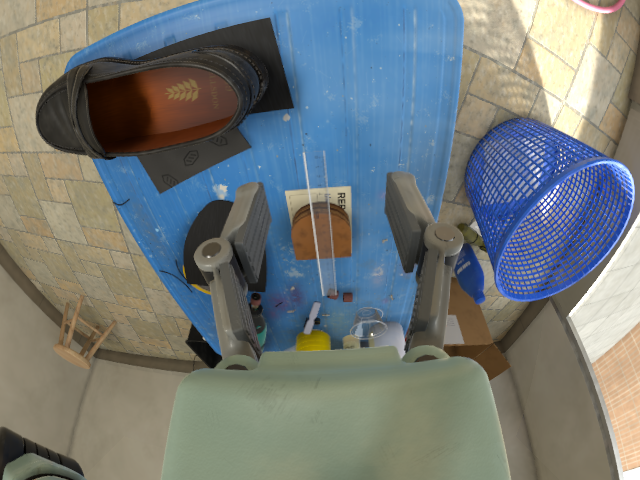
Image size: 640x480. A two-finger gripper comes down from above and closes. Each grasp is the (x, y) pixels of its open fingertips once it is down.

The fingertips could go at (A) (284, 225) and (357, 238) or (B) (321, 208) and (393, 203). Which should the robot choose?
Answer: A

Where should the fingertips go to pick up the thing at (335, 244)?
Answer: [[283, 230], [358, 225]]

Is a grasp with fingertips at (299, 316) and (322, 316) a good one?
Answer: Yes

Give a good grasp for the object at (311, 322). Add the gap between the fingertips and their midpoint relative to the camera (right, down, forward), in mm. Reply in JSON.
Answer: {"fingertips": [[301, 313], [322, 316]], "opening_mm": 34, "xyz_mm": [-13, 123, 462]}

